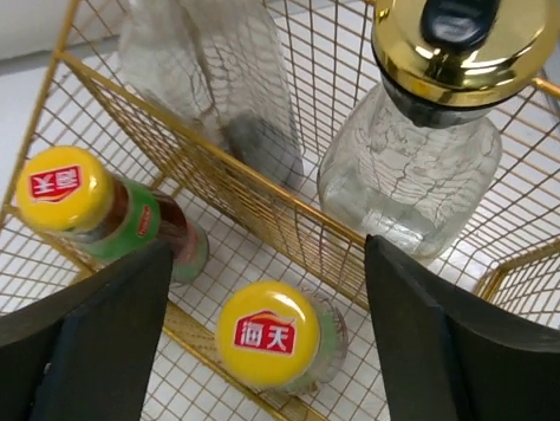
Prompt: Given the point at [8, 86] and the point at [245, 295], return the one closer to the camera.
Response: the point at [245, 295]

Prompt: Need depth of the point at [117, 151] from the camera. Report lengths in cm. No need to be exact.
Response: 43 cm

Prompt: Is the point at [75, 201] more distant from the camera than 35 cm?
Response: no

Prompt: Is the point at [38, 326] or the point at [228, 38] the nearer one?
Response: the point at [38, 326]

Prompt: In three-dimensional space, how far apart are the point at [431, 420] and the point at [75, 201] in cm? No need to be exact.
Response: 13 cm

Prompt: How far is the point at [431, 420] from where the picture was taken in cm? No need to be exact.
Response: 8 cm

